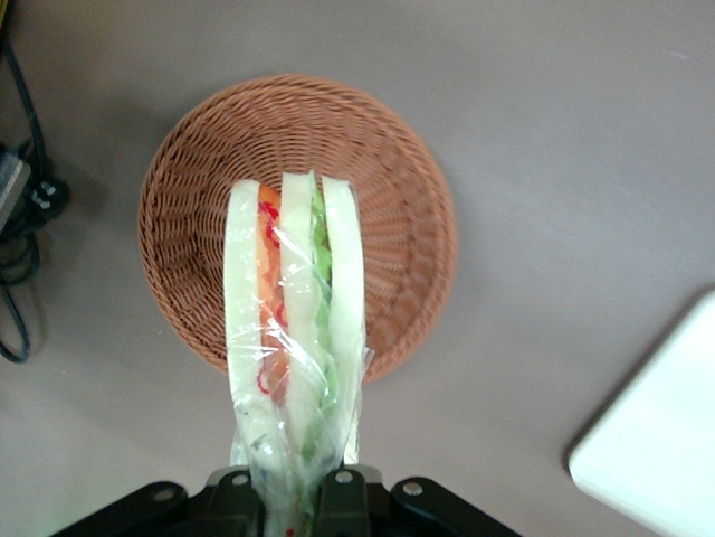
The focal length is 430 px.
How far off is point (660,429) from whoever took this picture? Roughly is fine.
Roughly 462 millimeters
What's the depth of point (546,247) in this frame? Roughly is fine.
Roughly 427 millimeters
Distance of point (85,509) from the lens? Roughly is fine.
Roughly 556 millimeters
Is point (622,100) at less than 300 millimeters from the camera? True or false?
False
